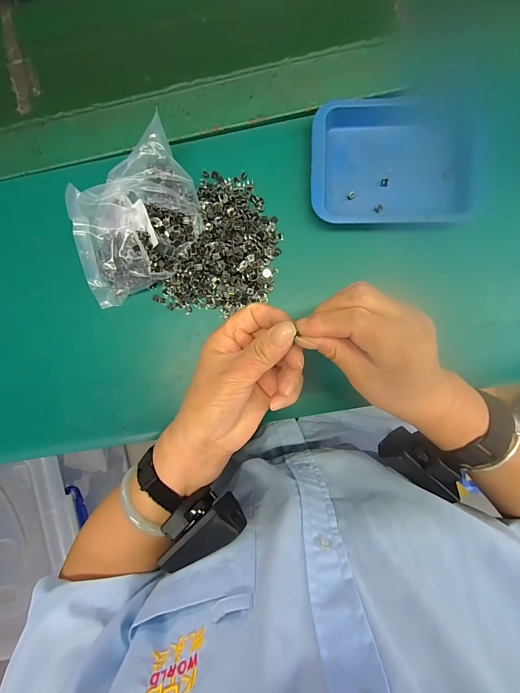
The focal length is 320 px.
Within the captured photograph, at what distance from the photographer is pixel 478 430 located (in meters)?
0.233

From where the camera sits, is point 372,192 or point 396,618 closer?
point 396,618

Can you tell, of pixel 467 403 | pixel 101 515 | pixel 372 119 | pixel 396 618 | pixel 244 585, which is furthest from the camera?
pixel 372 119

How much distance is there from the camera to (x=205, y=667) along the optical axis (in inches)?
6.82

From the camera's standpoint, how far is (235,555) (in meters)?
0.229

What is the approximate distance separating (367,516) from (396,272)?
23.7 centimetres

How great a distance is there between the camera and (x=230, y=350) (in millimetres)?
236

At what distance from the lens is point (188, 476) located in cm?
24.2

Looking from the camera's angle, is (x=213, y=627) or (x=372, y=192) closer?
(x=213, y=627)

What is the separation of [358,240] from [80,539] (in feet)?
1.276

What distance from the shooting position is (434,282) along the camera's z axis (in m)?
0.325

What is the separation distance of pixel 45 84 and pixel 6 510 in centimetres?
83.2

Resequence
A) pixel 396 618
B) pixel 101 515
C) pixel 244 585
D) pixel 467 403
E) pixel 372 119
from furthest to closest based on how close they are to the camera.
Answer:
pixel 372 119 → pixel 101 515 → pixel 467 403 → pixel 244 585 → pixel 396 618

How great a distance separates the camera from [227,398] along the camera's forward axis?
21.9 centimetres

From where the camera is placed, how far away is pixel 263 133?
1.074ft

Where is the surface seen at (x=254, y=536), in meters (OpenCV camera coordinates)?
(-0.004, 0.144, 0.240)

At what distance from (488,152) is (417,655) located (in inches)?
16.37

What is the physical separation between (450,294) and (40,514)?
88.6 centimetres

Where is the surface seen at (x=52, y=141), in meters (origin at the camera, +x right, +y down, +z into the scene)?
(-0.223, -0.220, 0.339)

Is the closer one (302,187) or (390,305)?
(390,305)

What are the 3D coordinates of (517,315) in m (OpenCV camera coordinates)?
(0.252, -0.030, 0.310)

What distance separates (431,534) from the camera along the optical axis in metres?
0.221

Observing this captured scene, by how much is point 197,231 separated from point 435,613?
0.340 meters
